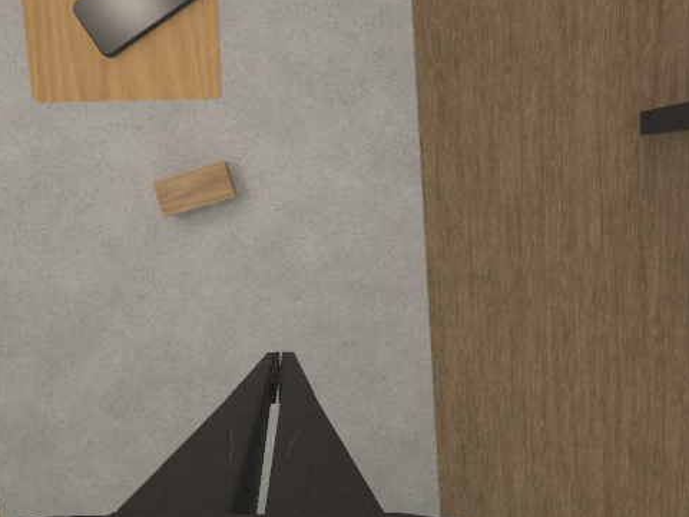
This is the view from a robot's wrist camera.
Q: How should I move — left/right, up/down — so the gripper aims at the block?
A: 11.6 centimetres to the left / 6.9 centimetres up
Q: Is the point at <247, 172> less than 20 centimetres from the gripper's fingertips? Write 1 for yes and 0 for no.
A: 0
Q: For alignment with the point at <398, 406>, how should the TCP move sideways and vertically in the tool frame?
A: 13.3 centimetres to the right / 21.5 centimetres down
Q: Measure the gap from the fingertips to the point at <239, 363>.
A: 34.5 centimetres
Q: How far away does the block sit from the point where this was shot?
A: 41.1 centimetres
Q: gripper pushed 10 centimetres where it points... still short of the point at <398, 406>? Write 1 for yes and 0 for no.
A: 1
